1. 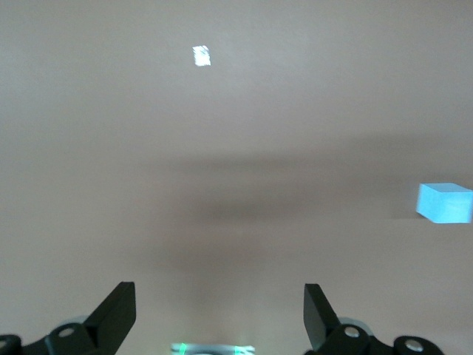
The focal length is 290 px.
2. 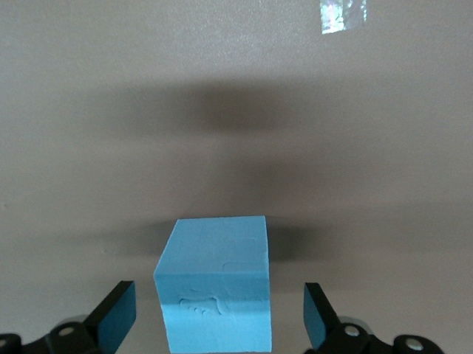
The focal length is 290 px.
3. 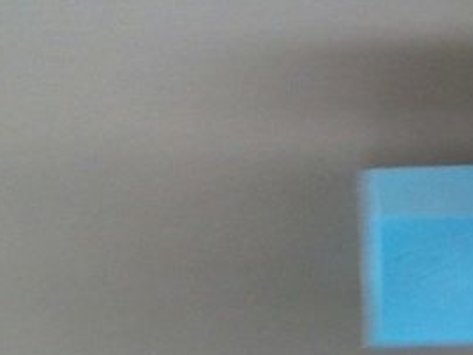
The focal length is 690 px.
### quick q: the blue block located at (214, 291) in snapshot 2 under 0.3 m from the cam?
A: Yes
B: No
A

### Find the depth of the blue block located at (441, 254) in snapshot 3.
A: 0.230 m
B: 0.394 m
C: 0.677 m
A

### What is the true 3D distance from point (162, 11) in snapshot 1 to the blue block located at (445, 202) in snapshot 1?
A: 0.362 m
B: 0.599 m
B

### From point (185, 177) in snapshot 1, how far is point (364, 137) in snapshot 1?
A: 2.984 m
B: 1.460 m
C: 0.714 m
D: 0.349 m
D

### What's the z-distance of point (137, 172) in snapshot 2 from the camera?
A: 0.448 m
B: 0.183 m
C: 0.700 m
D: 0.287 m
B

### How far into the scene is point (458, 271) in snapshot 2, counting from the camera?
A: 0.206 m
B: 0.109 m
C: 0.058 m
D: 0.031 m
A

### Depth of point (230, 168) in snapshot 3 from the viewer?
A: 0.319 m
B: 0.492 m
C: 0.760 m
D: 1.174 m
A

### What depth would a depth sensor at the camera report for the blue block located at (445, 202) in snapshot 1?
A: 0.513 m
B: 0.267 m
A

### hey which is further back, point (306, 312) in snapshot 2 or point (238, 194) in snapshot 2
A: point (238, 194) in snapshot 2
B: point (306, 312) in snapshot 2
A

